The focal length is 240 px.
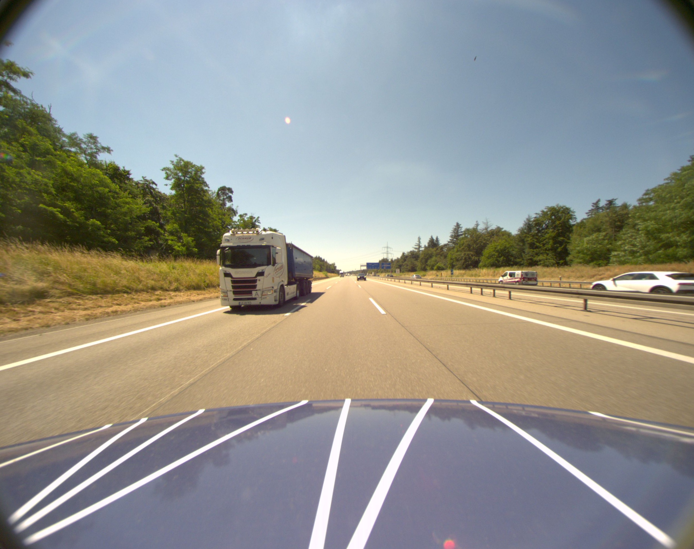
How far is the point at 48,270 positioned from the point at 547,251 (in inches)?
3182

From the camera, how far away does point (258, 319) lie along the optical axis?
947cm

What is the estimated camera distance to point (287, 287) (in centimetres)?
1412

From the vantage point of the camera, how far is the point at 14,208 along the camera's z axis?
48.3 ft

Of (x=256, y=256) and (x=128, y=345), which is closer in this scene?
(x=128, y=345)

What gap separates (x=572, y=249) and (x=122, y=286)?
74.1 metres

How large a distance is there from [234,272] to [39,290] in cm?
734

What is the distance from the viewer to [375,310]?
10.9 m

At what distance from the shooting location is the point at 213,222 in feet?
127

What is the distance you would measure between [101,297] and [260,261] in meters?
7.72

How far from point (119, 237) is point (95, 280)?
14.8m

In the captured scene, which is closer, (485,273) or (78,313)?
(78,313)

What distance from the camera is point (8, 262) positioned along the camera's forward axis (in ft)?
32.8

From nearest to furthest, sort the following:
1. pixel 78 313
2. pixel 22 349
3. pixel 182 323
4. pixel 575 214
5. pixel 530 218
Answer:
pixel 22 349, pixel 182 323, pixel 78 313, pixel 575 214, pixel 530 218

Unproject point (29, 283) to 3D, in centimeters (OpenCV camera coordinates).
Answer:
(-1289, 26, 984)

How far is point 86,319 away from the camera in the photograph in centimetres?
965

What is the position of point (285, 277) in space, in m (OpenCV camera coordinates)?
(-3.30, 0.00, 12.77)

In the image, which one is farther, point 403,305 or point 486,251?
point 486,251

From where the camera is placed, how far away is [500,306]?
11.2 meters

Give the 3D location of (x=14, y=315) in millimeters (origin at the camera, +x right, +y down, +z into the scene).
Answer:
(-11561, 1308, 8440)

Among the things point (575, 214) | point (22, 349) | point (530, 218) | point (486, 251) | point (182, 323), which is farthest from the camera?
point (486, 251)

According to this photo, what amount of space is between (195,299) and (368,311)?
42.1 ft

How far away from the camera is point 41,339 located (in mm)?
7334
